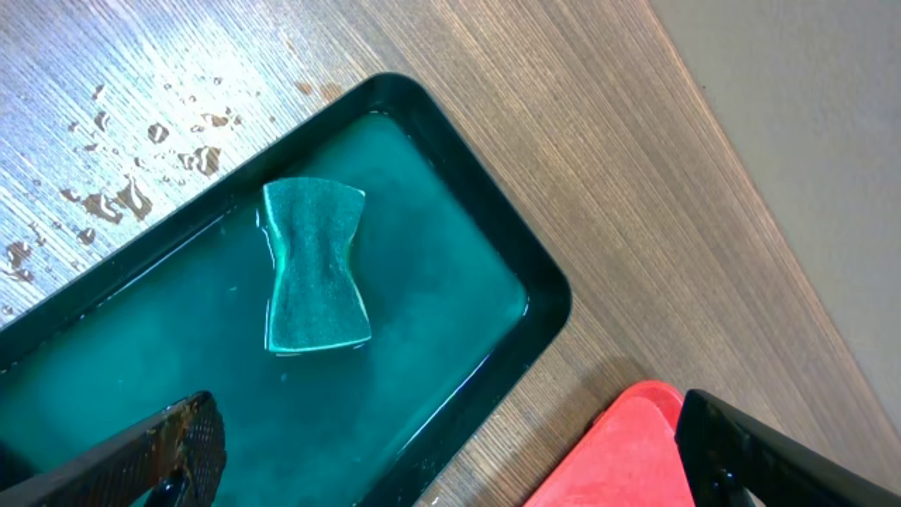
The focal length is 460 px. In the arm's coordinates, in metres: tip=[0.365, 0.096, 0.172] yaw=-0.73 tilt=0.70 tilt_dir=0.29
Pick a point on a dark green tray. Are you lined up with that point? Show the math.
Dark green tray: at (389, 93)
Where the gripper would land, going straight down: (328, 353)
Offset right in the image: about 0.030 m
Offset up in the image: about 0.151 m
Image right, in the arm's axes = (cos(yaw), sin(yaw)) = (cos(-0.73), sin(-0.73)) = (0.745, -0.667)
Image up, in the arm's axes = (-sin(yaw), cos(yaw)) = (0.667, 0.745)
Move = offset right * image right + offset up * image up = 0.030 * (0.745, -0.667) + 0.151 * (0.667, 0.745) = (0.123, 0.092) m
Goal = tip + move = (0.365, 0.096) + (0.123, 0.092) = (0.488, 0.188) m
Distance to move = sqrt(0.123^2 + 0.092^2) = 0.154 m
Lined up (within 0.02 m)? 0.154 >= 0.02, so no
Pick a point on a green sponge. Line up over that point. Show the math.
Green sponge: at (314, 206)
Where the gripper would land, going straight down: (328, 353)
Offset right in the image: about -0.011 m
Offset up in the image: about 0.076 m
Image right, in the arm's axes = (cos(yaw), sin(yaw)) = (cos(-0.73), sin(-0.73)) = (0.745, -0.667)
Image up, in the arm's axes = (-sin(yaw), cos(yaw)) = (0.667, 0.745)
Move = offset right * image right + offset up * image up = -0.011 * (0.745, -0.667) + 0.076 * (0.667, 0.745) = (0.042, 0.064) m
Goal = tip + move = (0.365, 0.096) + (0.042, 0.064) = (0.407, 0.160) m
Distance to move = sqrt(0.042^2 + 0.064^2) = 0.077 m
Lined up already (within 0.02 m)? 0.077 >= 0.02, so no
